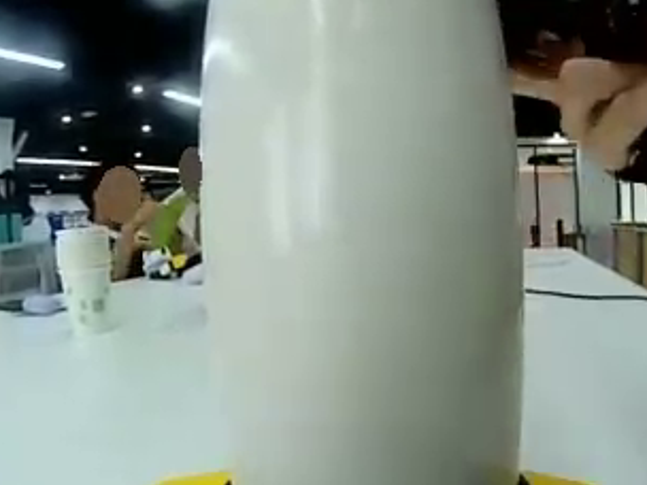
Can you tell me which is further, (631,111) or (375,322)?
(631,111)

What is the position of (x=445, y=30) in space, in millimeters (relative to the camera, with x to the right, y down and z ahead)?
(20, -38, 72)

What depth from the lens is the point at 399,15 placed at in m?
0.070

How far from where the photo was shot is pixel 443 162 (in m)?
0.070

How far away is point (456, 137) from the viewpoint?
0.233 ft

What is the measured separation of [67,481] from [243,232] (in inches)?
7.94

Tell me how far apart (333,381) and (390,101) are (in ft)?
0.151

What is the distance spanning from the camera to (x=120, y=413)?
27.4 cm

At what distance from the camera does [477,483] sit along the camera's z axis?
0.235 ft

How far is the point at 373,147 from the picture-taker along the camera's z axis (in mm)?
70

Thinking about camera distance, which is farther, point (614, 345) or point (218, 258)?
point (614, 345)

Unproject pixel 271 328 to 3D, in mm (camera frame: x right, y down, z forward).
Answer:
(-9, 14, 74)

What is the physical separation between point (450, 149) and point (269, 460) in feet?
0.208

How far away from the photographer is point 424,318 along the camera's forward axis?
70 mm

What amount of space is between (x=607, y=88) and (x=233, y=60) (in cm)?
15.6

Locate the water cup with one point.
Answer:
(367,230)

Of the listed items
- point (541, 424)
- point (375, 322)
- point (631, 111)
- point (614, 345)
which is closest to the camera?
point (375, 322)

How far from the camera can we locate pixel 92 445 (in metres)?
0.225
